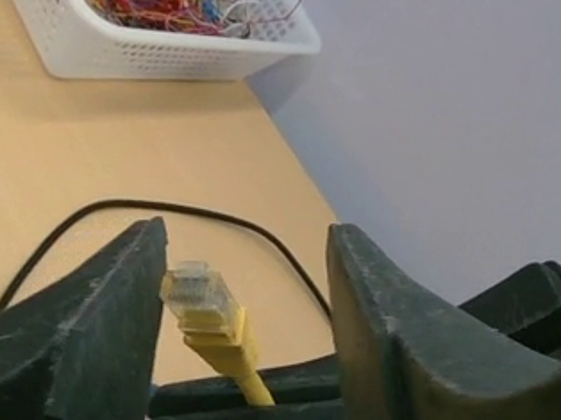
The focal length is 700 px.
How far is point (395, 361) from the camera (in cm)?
8.3
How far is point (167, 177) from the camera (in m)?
0.65
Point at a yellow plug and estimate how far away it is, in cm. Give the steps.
Position in the image: (211, 320)
Edges: (198, 354), (247, 318)
Span in pixels = √((247 − 198)² + (354 − 318)²) = 61 px
True span ≈ 1.4 cm
Depth = focal length × true span / span in pixels = 700 × 1.4 / 61 = 16.1 cm
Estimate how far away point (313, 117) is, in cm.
84.9
